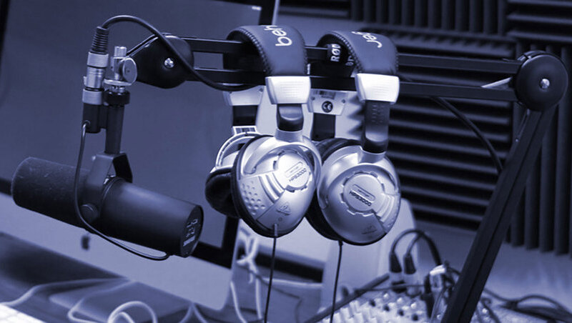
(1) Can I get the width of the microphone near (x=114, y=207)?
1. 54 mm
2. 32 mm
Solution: 1. 54 mm
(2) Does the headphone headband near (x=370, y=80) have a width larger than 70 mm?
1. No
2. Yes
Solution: 1. No
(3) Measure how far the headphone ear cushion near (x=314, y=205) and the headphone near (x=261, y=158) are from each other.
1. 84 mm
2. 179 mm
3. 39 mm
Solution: 1. 84 mm
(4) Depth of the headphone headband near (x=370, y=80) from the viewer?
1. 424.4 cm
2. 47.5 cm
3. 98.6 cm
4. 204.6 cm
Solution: 3. 98.6 cm
